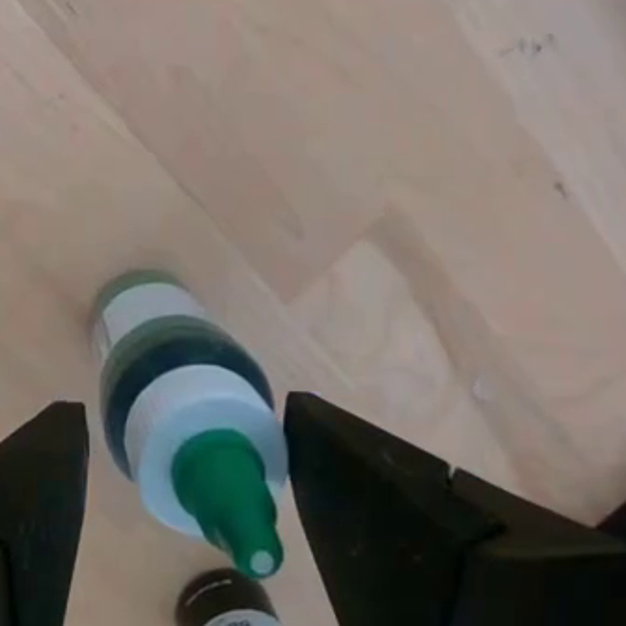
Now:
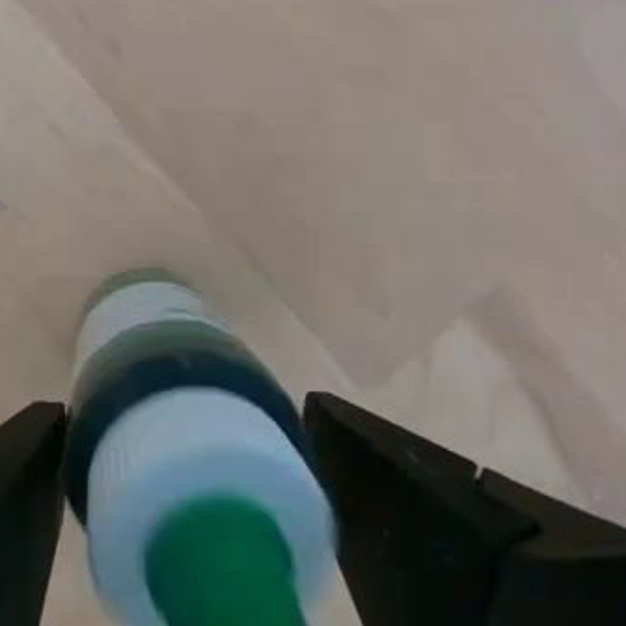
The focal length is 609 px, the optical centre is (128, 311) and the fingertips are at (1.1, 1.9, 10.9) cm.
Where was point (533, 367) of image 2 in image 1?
[423, 280]
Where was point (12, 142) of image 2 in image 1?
out of view
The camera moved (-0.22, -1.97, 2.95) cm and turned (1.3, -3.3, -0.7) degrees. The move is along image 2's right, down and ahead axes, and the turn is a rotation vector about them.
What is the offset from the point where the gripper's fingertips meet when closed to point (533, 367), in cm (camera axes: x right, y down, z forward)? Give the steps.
Same point in image 1: (423, 280)
Lens distortion: small
Corrected for the turn = (423, 280) rotated by (-1.3, 3.3, 0.7) degrees = (468, 297)
Parallax in y = 297 - 367 = -70 px
Pixels from centre = 297 - 311 = -14 px
Depth = (focal length * move down - pixels from centre * move ahead) / parallax = (609 * (-1.97) - (-14) * 2.95) / (-70) = (-1199.73 - (-41.3)) / (-70) = -1158.43 / (-70) = 16.5 cm
Right of the camera: about 11.1 cm
Down from the camera: about 1.5 cm
From the fingertips = (right, down, depth) - fingertips = (11.1, 1.5, 16.5) - (1.1, 1.9, 10.9) = (10.0, -0.4, 5.6) cm
If I closed now, would that point be between the fingertips? no
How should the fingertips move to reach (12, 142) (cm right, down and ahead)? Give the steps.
Same point in image 1: out of view, so can't triangulate
Estimated depth: about 14.9 cm
Right of the camera = (x - centre x) * depth / focal length = (12 - 128) * 14.9 / 609 = -2.8 cm
Down from the camera = (y - centre y) * depth / focal length = (142 - 311) * 14.9 / 609 = -4.1 cm
From the fingertips = (right, down, depth) - fingertips = (-2.8, -4.1, 14.9) - (1.1, 1.9, 10.9) = (-3.9, -6.0, 4.0) cm
If I closed now, would that point be between the fingertips? no
